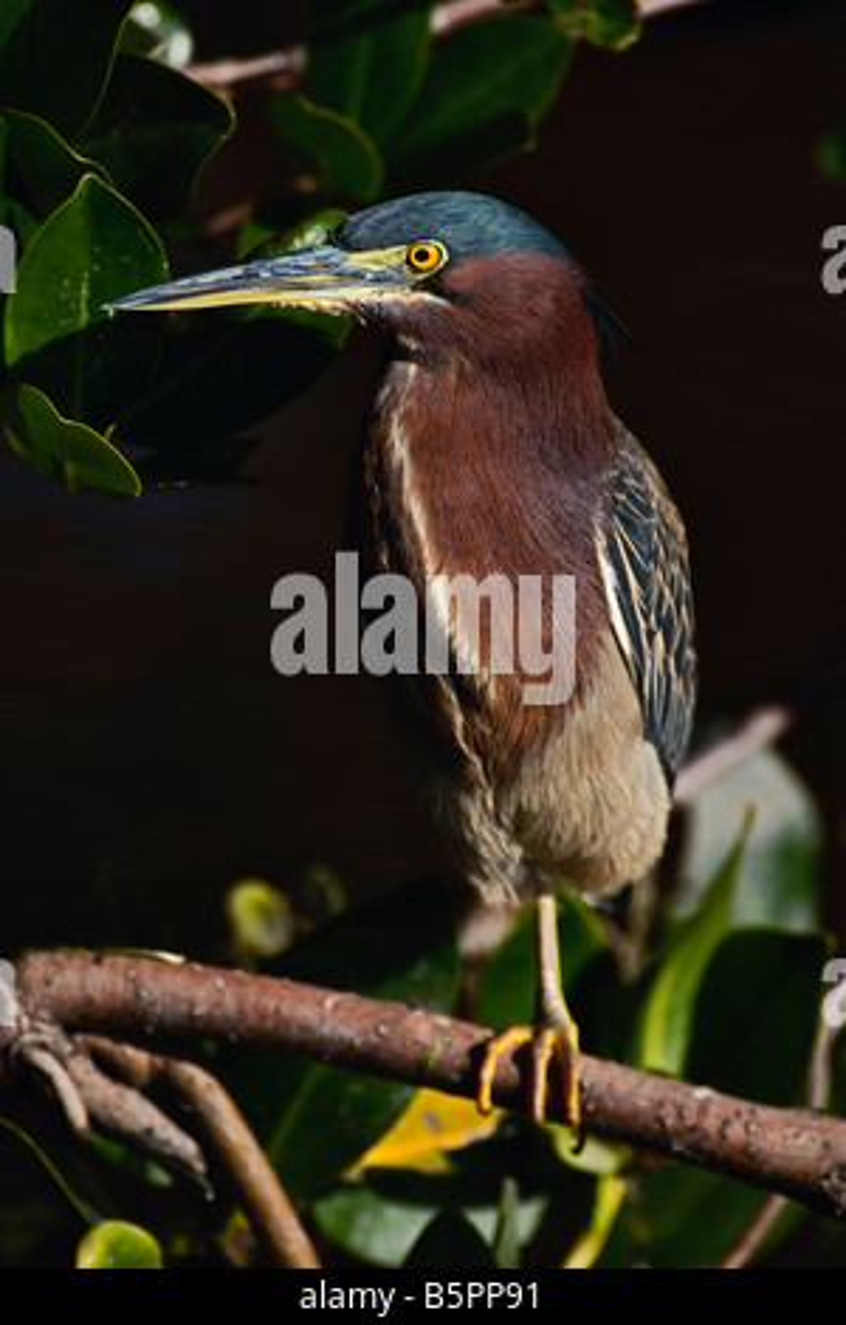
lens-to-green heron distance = 0.673m
